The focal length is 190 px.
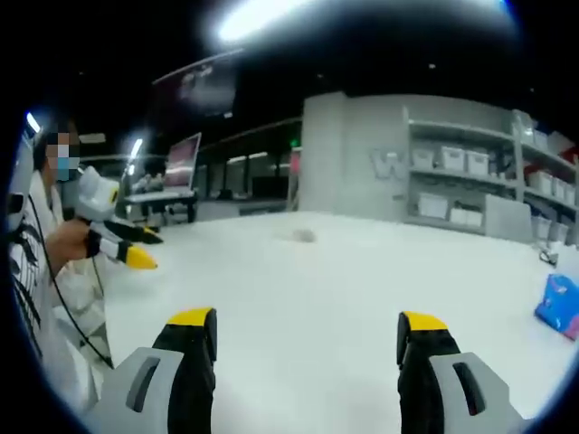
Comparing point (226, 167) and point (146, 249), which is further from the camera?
point (226, 167)

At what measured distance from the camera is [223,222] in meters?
0.805

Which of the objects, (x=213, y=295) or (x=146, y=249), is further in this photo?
(x=146, y=249)

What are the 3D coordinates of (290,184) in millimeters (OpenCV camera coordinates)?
(-192, -753, 3627)

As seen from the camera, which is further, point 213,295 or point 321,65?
point 321,65

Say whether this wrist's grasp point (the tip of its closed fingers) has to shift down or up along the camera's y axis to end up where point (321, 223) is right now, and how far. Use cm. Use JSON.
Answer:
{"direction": "up", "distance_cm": 5.5}

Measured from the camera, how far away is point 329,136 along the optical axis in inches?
133.51

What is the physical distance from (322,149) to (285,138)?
0.988m

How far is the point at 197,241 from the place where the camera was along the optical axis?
1.587 ft

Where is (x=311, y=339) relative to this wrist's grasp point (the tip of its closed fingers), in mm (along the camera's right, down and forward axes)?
(0, 63, 41)

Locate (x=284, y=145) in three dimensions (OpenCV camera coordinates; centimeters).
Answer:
(-36.1, -174.4, 395.2)

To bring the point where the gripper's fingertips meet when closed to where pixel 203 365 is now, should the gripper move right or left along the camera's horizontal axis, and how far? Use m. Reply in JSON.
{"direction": "left", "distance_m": 0.050}

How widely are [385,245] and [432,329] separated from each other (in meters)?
0.530

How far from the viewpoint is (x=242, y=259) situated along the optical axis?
0.388 m

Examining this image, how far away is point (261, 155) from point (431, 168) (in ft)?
11.598

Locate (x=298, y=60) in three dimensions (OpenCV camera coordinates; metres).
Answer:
(-0.031, -2.696, 2.265)

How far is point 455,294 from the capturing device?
0.229 m

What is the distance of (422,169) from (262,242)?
102.96 inches

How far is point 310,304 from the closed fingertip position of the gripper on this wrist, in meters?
0.120

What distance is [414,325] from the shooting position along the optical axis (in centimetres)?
7.4

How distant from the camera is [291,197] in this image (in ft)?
12.040

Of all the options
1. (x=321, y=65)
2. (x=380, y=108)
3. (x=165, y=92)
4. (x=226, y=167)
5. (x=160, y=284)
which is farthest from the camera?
(x=226, y=167)

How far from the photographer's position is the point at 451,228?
2.205 metres

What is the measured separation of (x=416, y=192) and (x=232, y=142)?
4.458 meters

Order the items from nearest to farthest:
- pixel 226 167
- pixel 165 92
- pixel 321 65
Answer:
1. pixel 165 92
2. pixel 321 65
3. pixel 226 167

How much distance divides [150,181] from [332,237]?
433.5cm

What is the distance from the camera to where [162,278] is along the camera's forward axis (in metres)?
0.250
